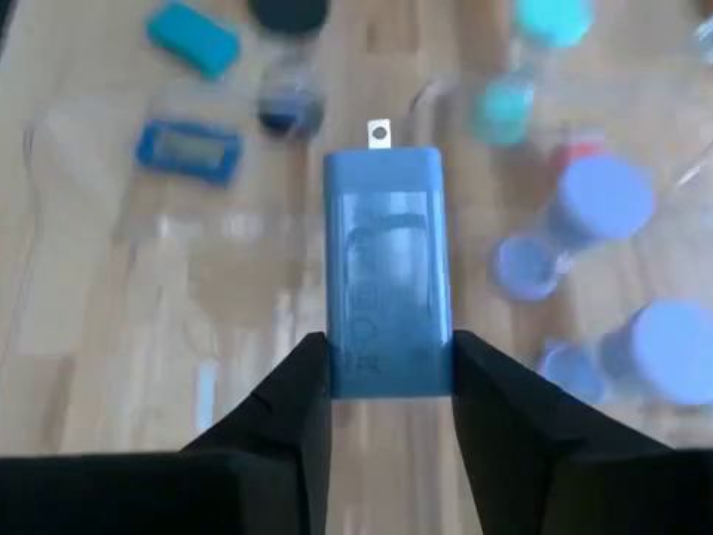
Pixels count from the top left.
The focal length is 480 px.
From where the picture was taken, the blue block seen at (386,268) is about ten centimetres away.
Looking at pixel (508,387) and pixel (272,158), what sits nearer the lens is pixel (508,387).
Pixel (692,349) appears at a camera distance of twenty centimetres.
As the crow flies, the blue block seen at (386,268) to pixel (299,315) is twenty centimetres.
Pixel (632,174) appears at a camera distance of twenty-three centimetres.
The segment joining pixel (562,134) and pixel (692,349) has a length of twenty-one centimetres.
The distance between the lens and pixel (299,315) is thirty centimetres.
The distance from the camera to pixel (562,134) is thirty-six centimetres.
